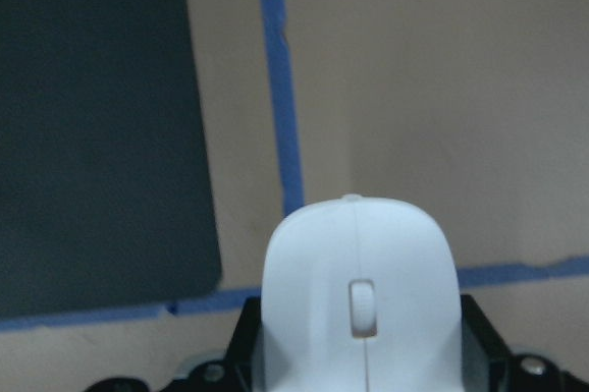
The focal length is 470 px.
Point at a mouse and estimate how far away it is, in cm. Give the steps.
Position in the image: (360, 312)
Edges: (262, 293), (459, 293)
Span in pixels = 459 − 262 = 197 px
Real span ≈ 5.7 cm
Depth = focal length × real span / span in pixels = 470 × 5.7 / 197 = 13.6 cm
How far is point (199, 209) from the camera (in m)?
0.208
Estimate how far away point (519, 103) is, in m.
0.213
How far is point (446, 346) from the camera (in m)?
0.137
